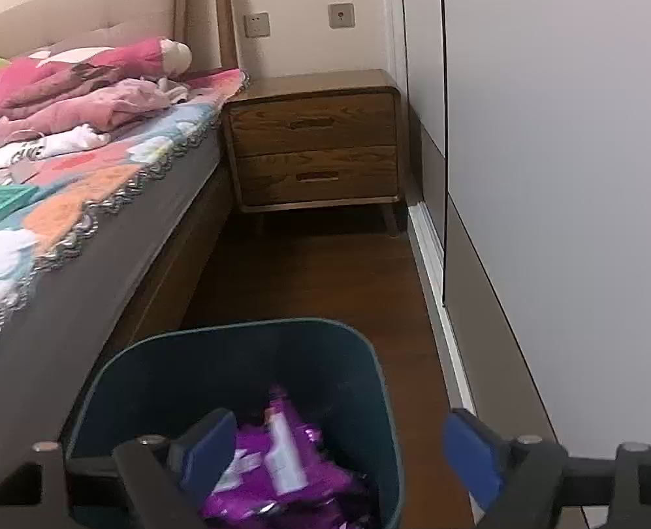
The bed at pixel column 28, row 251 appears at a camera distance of 21.1 in.
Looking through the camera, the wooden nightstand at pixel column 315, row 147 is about 51.9 in away.
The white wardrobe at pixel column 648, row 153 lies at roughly 8.4 in from the camera.
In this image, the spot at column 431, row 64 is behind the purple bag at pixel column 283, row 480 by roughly 21.4 in.
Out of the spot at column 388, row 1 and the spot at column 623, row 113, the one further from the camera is the spot at column 388, row 1.
